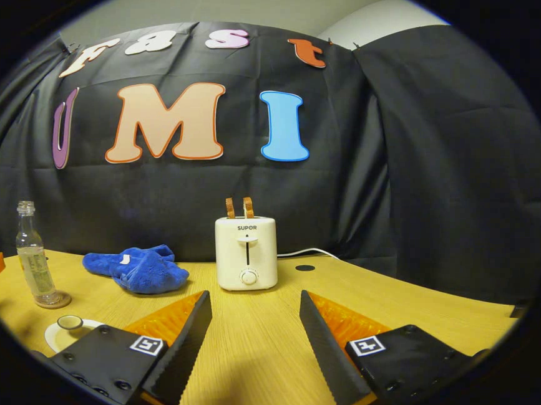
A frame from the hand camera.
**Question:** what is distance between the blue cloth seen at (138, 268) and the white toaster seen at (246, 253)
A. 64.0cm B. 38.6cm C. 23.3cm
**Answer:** C

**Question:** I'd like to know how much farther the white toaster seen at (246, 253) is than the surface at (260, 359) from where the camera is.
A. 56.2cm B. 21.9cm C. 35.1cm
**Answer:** B

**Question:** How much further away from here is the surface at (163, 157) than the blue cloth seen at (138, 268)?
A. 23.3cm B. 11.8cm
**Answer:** A

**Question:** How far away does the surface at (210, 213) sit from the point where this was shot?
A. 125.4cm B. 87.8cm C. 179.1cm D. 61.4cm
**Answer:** D

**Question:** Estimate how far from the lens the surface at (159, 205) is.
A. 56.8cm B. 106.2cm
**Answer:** A

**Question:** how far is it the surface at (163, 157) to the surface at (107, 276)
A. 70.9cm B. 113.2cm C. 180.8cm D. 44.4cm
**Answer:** D

